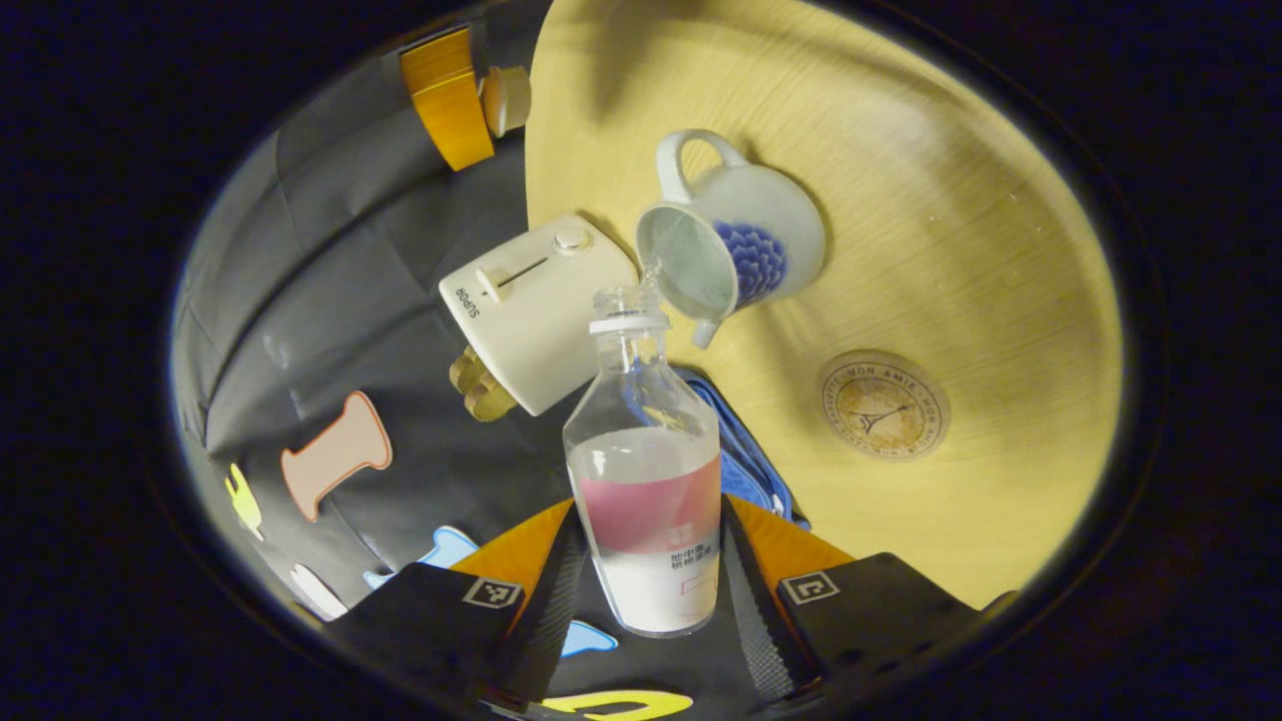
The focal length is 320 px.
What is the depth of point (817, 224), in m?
0.139
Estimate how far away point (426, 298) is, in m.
0.382
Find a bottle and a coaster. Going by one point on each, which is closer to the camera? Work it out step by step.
Bottle: at (643, 471), depth: about 9.5 cm
Coaster: at (883, 404), depth: about 18.0 cm
Depths: 9.5 < 18.0
Closer to the camera: bottle
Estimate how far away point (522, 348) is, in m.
0.243
